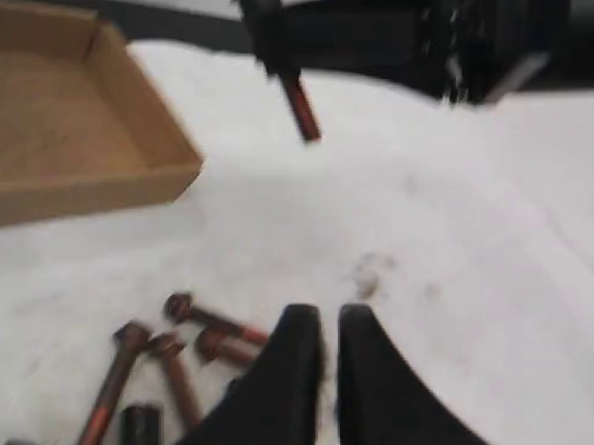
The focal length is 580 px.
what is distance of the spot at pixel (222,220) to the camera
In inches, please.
16.4 inches
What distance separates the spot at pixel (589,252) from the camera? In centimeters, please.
73.0 centimeters
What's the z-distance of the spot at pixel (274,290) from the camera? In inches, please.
15.7 inches
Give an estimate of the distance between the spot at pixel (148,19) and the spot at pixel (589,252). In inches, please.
23.1 inches
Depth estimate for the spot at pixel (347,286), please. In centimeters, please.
44.5 centimeters
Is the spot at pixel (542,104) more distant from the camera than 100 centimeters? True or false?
false
